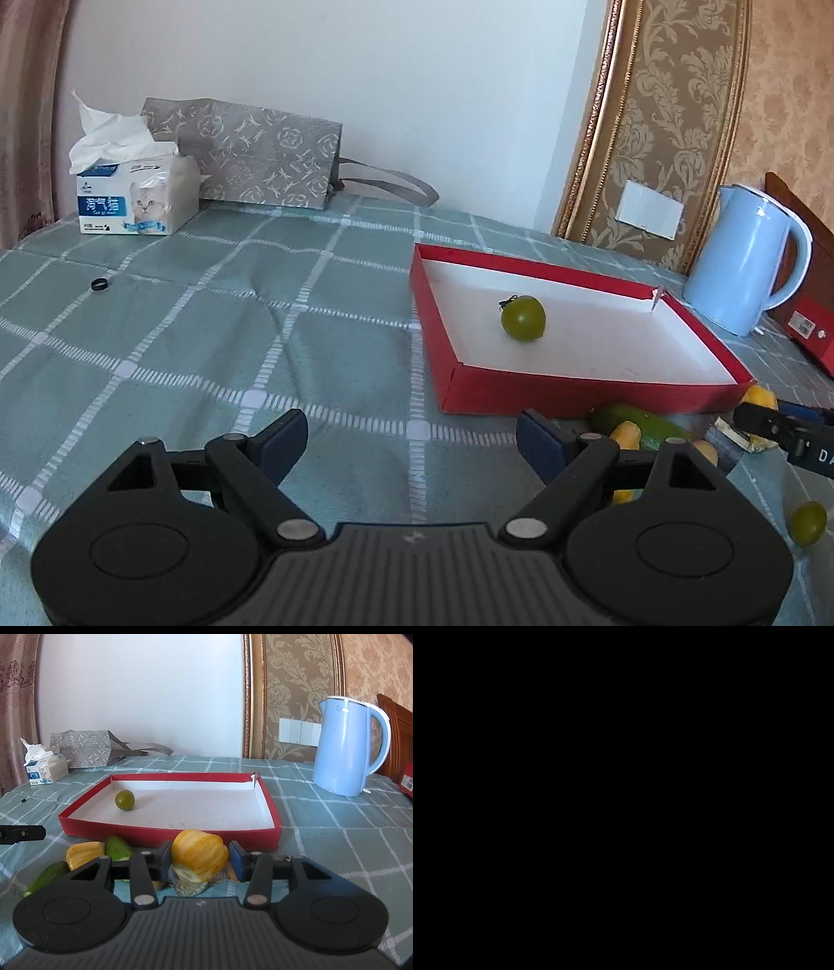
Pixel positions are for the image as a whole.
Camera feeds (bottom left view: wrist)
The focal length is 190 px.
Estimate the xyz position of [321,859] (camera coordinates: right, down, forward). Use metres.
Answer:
(0.155, 0.080, 0.202)

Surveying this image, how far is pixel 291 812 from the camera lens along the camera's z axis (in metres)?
0.310

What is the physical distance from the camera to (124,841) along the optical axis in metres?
0.206

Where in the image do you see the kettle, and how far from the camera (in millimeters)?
(345, 747), 341 millimeters

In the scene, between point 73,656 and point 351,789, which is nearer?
point 351,789

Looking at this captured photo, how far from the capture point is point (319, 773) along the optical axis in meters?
0.413

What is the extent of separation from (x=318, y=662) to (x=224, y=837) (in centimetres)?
74.1

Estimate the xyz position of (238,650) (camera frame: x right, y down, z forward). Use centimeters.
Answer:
(15.5, -59.5, 60.0)

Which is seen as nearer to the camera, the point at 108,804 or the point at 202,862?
the point at 202,862

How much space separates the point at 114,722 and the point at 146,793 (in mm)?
638

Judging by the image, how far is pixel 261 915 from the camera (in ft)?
0.159

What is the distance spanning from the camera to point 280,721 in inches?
24.12

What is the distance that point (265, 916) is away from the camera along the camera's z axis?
47 mm

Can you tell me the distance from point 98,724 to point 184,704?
1.497 feet

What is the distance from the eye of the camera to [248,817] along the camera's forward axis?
294 mm

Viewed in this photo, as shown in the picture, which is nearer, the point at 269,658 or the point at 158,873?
the point at 158,873

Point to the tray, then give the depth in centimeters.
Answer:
(165, 834), 21.7 centimeters

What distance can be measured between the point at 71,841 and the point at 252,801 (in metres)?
0.311

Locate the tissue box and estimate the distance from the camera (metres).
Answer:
(43, 769), 0.437 metres

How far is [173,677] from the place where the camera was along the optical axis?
69.0cm
